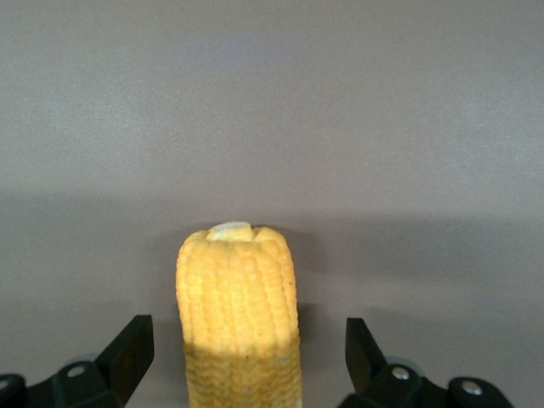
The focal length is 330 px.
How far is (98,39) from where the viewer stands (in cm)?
15.4

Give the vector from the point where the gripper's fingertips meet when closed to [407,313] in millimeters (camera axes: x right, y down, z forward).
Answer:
(78, -5, 1)

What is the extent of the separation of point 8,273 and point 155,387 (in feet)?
0.31

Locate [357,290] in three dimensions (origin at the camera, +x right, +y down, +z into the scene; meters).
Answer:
(0.041, 0.042, 0.164)

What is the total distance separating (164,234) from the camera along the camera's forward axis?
0.16m

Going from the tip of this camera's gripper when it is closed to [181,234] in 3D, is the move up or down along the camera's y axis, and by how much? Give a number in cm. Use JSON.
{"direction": "up", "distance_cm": 4.6}

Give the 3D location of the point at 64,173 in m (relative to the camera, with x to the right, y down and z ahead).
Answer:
(-0.103, -0.015, 0.160)

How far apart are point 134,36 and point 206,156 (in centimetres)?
6.6

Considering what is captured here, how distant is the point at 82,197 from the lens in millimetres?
161

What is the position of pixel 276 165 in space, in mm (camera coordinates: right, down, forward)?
(1, -19, 159)

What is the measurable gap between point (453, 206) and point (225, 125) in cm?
11.7

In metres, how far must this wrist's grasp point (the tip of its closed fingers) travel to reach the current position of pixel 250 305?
0.05

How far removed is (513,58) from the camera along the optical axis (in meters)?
0.15

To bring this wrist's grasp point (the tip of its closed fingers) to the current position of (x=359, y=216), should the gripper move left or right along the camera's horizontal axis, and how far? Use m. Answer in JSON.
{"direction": "right", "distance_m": 0.053}

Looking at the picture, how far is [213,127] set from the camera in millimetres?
157

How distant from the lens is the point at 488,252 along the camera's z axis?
16.1 centimetres

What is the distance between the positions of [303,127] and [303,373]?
12.4 centimetres

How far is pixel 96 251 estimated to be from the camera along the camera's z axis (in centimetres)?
16.3

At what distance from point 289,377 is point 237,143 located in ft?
0.35

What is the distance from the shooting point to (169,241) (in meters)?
0.16

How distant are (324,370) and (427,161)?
4.58 inches

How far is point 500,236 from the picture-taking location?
0.16 meters
